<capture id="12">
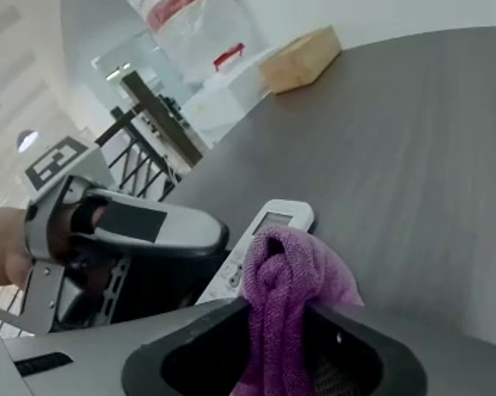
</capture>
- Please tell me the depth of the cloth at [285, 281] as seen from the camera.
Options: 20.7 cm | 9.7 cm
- 9.7 cm
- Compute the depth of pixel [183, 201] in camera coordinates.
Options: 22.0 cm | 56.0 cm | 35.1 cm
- 35.1 cm
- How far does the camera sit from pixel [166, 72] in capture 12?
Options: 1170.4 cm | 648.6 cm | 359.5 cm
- 359.5 cm
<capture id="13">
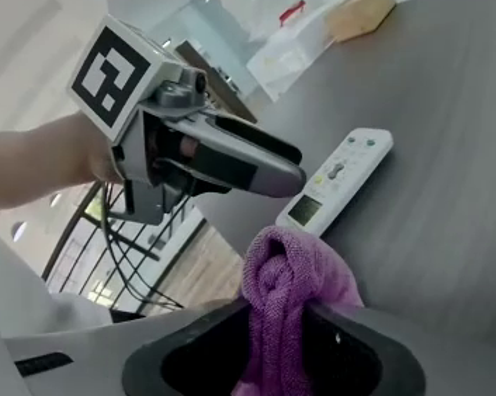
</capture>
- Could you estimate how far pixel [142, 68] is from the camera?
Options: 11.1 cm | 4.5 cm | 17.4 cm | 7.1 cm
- 11.1 cm
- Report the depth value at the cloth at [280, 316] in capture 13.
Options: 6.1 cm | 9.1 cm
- 9.1 cm
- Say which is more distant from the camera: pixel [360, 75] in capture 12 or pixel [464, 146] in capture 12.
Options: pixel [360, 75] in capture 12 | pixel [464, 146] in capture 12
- pixel [360, 75] in capture 12
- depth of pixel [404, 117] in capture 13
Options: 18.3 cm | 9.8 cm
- 18.3 cm
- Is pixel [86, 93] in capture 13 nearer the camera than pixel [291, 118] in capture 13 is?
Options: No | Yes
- Yes
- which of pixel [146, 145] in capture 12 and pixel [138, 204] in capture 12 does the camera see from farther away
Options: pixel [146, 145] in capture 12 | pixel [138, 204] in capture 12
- pixel [146, 145] in capture 12
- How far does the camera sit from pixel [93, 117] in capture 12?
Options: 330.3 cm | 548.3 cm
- 330.3 cm
